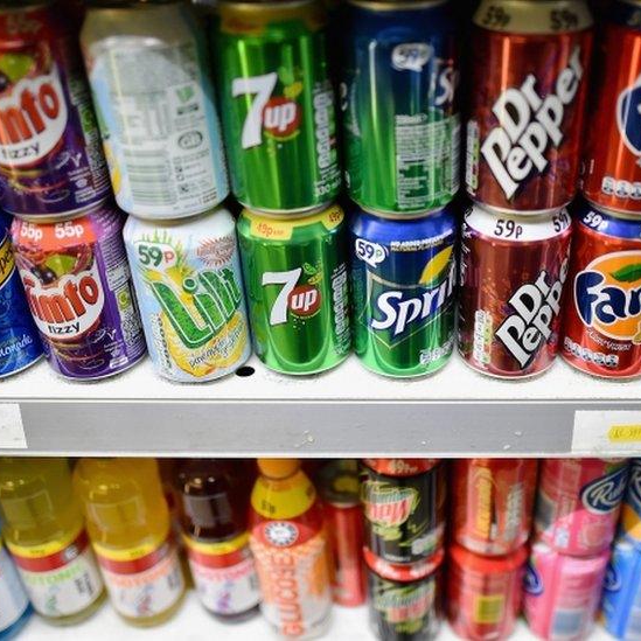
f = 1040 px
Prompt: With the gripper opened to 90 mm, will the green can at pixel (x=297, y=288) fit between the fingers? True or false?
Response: True.

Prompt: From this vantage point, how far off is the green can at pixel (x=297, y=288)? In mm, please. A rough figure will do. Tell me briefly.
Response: Looks like 719 mm.

